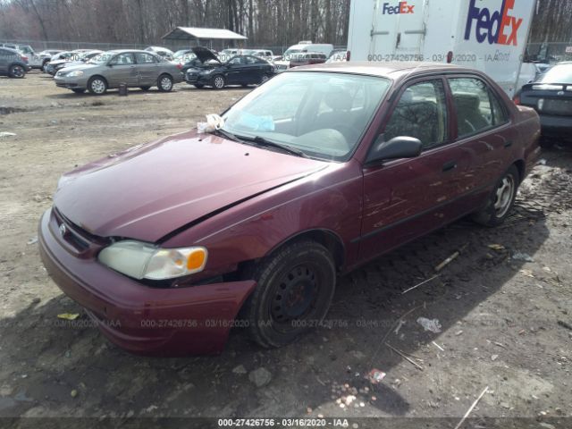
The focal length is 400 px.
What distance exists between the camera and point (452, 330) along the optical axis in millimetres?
2801

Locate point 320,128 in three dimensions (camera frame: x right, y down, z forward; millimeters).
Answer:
(250, -627, 2934)

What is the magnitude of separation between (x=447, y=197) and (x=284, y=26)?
52288mm

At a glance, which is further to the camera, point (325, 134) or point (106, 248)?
point (325, 134)

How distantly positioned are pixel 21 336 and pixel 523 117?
485cm

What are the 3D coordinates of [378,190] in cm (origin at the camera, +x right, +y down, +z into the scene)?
(63, -16, 274)

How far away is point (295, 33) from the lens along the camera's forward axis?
165 ft

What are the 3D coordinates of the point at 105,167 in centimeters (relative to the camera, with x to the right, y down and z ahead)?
(-125, -33, 281)

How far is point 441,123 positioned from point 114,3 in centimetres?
5846

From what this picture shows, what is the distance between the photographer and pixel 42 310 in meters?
2.90

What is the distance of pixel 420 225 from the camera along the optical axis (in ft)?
10.7

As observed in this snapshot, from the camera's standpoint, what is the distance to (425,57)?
26.1 feet

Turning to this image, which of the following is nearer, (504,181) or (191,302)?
(191,302)

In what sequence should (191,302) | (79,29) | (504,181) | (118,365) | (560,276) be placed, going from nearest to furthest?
(191,302)
(118,365)
(560,276)
(504,181)
(79,29)

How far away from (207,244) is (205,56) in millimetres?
19038

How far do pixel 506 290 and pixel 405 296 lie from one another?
86 centimetres

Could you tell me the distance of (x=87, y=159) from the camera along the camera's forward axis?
6.84m

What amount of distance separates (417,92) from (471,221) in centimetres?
188

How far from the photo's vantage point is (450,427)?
6.82 ft

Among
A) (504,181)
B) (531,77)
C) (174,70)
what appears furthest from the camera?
(174,70)

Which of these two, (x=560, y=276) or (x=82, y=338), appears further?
(x=560, y=276)

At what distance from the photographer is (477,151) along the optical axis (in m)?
3.53

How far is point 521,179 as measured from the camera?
14.5 feet
